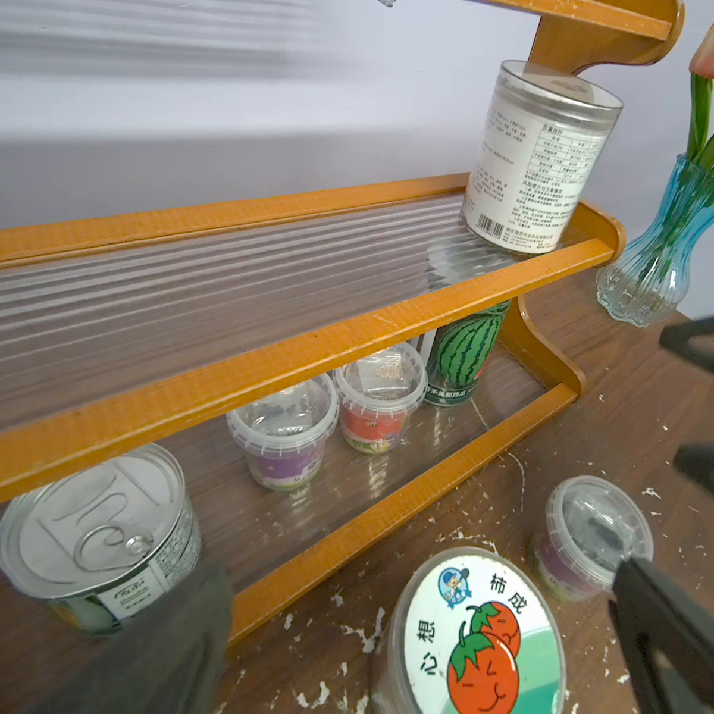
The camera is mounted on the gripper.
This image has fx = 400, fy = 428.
(1) How much approach distance remains between the fingertips and the cups? No need to be exact. Use a full sentence.
Solution: The forward offset of the cups from the gripper's fingertips along the approach axis is 14 centimetres.
(2) Is the gripper to the left of the cups in the image? Reply YES or NO.
Solution: NO
